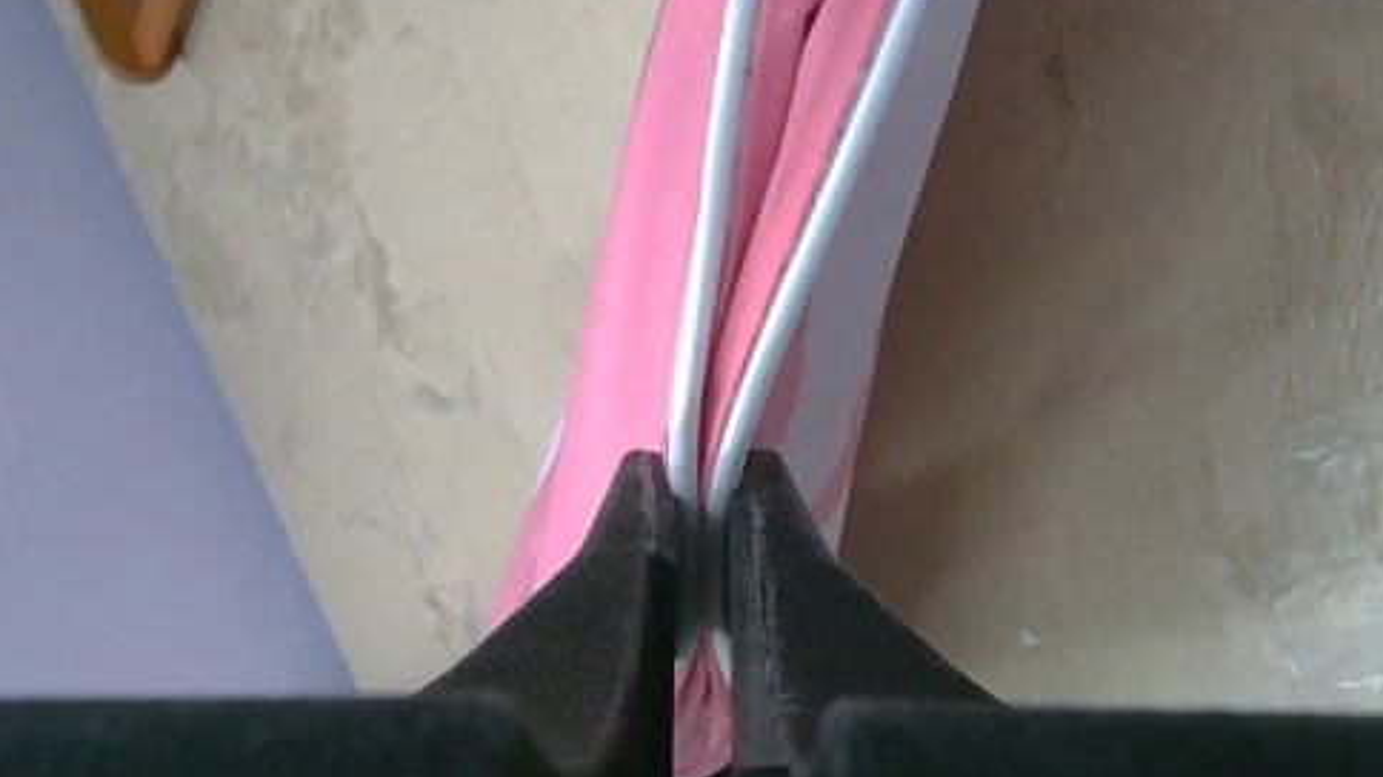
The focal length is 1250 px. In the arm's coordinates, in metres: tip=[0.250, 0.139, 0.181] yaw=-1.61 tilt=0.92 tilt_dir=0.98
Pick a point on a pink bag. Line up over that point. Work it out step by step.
Pink bag: pixel (735, 344)
Where the gripper would land: (1340, 169)
Gap right in the picture: about 0.008 m (measured in the arm's xy plane; from this camera angle, the point appears left of the landing spot)
Gap up in the picture: about 0.022 m (measured in the arm's xy plane; from this camera angle, the point appears below the landing spot)
Picture right, in the arm's axes = (cos(yaw), sin(yaw)) = (cos(-1.61), sin(-1.61)) = (-0.039, -0.999)
Picture up, in the arm's axes = (-sin(yaw), cos(yaw)) = (0.999, -0.039)
Move = gap right * picture right + gap up * picture up = 0.008 * (-0.039, -0.999) + 0.022 * (0.999, -0.039) = (0.022, -0.009) m
New position = tip + move = (0.250, 0.139) + (0.022, -0.009) = (0.272, 0.130) m
Length of the move = sqrt(0.022^2 + (-0.009)^2) = 0.024 m
Lined up before the move (within 0.02 m)? 0.024 >= 0.02, so no
